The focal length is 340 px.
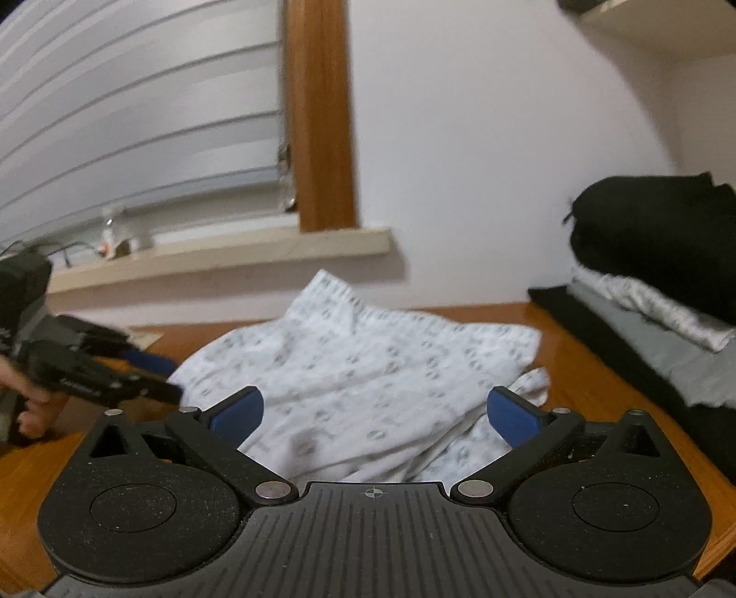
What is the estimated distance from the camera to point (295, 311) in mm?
358

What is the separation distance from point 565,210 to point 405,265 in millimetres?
252

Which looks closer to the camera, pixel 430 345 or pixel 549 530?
pixel 549 530

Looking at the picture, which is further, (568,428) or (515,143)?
(515,143)

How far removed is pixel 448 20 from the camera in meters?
0.339

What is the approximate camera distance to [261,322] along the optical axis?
0.451 meters

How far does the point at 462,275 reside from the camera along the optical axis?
455mm

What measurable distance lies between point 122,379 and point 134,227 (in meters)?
0.400

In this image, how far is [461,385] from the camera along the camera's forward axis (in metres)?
0.225

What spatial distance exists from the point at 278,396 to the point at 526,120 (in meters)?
0.448

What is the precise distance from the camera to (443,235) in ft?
1.433

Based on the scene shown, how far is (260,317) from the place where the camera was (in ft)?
1.511

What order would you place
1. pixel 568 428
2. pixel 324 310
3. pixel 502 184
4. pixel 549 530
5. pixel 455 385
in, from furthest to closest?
pixel 502 184 > pixel 324 310 > pixel 455 385 > pixel 568 428 > pixel 549 530

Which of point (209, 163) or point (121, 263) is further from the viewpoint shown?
point (209, 163)

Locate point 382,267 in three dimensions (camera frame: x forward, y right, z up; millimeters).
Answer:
(446, 9, 46)

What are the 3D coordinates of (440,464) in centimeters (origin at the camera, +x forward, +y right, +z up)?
(18.4, 3.8, -9.5)

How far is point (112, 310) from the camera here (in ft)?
1.458

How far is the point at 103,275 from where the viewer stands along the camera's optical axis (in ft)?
1.270

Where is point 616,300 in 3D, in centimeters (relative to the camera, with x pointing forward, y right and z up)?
(34.8, 29.7, 0.3)

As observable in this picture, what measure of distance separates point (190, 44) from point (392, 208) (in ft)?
1.460

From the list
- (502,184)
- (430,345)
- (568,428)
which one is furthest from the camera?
(502,184)

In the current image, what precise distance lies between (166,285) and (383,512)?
499mm

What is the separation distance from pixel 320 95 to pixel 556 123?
327 millimetres
